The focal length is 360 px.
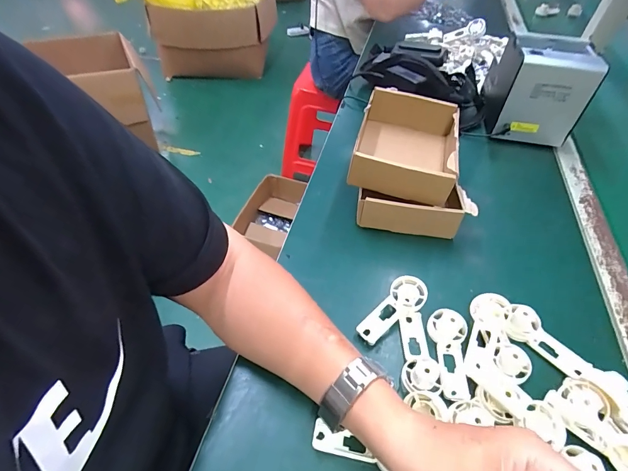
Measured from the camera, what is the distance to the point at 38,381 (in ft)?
0.645

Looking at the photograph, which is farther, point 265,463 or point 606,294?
point 606,294

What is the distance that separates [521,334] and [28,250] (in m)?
0.440

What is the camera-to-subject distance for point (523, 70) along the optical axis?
57.2 centimetres

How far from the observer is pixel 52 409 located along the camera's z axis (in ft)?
0.689

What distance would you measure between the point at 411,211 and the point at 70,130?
364 mm

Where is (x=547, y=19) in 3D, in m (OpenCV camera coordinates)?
(0.847, -0.781, 1.310)

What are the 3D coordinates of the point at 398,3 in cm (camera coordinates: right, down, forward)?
(21.9, -60.1, 93.7)

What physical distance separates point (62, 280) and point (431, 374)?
0.309 meters

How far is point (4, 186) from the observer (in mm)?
181

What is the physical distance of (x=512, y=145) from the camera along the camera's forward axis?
2.152 ft

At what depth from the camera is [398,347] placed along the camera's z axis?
397mm

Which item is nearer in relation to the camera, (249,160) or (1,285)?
(1,285)

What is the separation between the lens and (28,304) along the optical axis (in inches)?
7.56

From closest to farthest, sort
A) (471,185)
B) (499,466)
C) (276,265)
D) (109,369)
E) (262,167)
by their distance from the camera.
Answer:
1. (499,466)
2. (109,369)
3. (276,265)
4. (471,185)
5. (262,167)

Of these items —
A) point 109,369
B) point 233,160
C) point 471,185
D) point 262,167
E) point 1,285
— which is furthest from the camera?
point 233,160

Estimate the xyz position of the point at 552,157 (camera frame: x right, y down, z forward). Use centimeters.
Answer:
(42.4, -13.8, 64.4)

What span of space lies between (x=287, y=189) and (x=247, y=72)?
1119 millimetres

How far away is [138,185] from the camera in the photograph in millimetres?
261

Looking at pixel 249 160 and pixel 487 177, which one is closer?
pixel 487 177

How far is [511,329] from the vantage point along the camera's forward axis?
1.296ft

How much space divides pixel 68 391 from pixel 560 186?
686 mm

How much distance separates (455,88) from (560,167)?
235 millimetres
